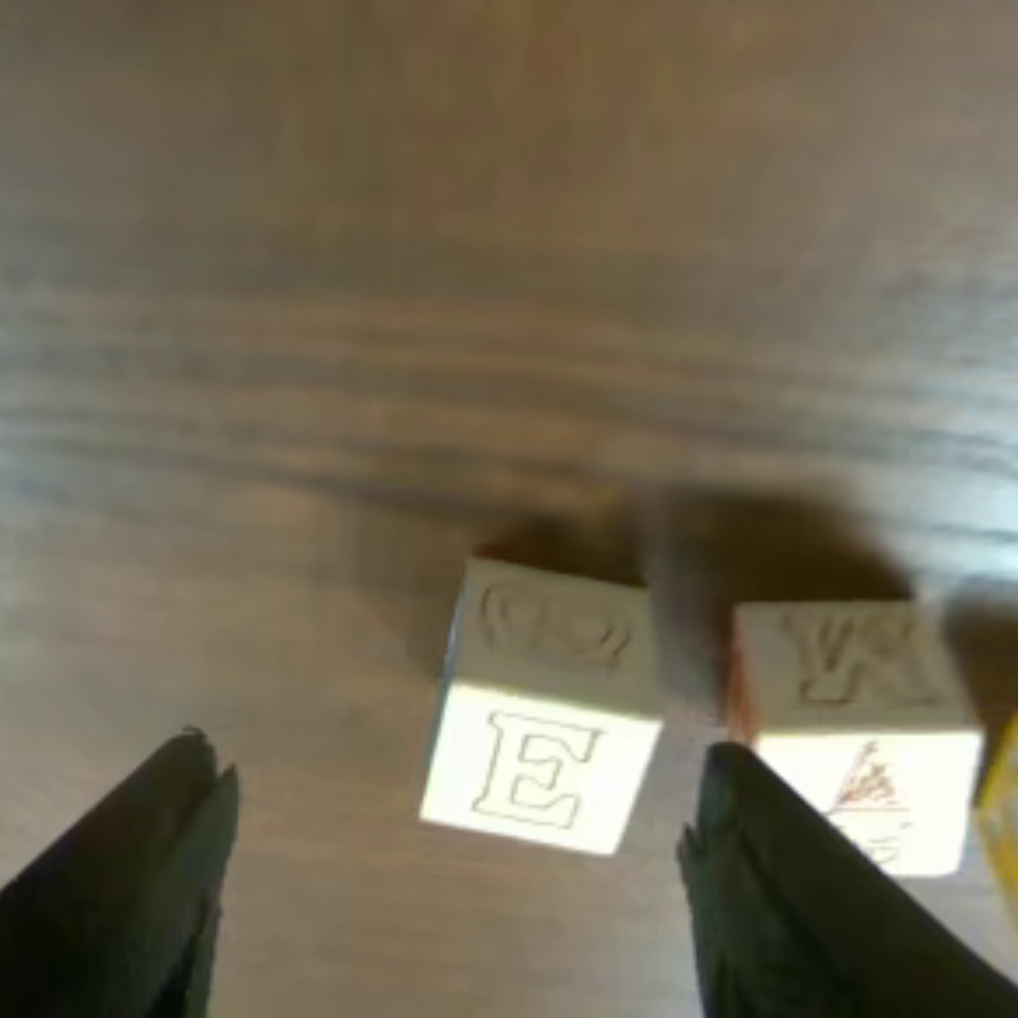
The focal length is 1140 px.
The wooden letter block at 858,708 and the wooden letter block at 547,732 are 4.4 cm apart.
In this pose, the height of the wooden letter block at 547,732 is 3.1 cm.
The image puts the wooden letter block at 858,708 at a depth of 15.9 cm.
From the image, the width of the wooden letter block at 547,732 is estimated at 3.0 cm.
